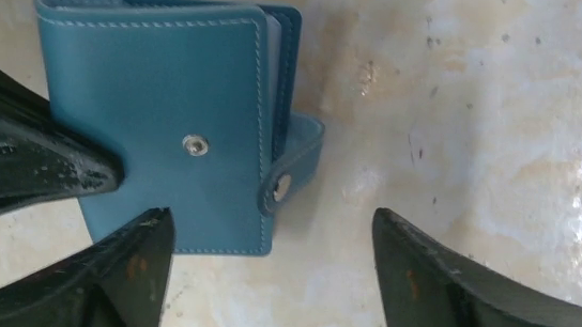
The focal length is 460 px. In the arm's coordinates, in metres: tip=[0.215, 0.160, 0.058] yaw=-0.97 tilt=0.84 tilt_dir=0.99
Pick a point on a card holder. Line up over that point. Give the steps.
Card holder: pixel (160, 108)
Where the gripper would land: (310, 194)
Gap right in the image ≈ -0.032 m
Gap up in the image ≈ 0.035 m
Image right, in the arm's axes = (cos(yaw), sin(yaw)) = (cos(-0.97), sin(-0.97)) = (0.565, -0.825)
Image up, in the arm's axes = (-sin(yaw), cos(yaw)) = (0.825, 0.565)
Move = gap right × image right + gap up × image up = -0.032 × (0.565, -0.825) + 0.035 × (0.825, 0.565) = (0.011, 0.046) m
New position = tip + move = (0.215, 0.160) + (0.011, 0.046) = (0.226, 0.206) m
Length of the move = √(0.011² + 0.046²) = 0.047 m
Lined up before the move (within 0.02 m)? 0.047 ≥ 0.02, so no
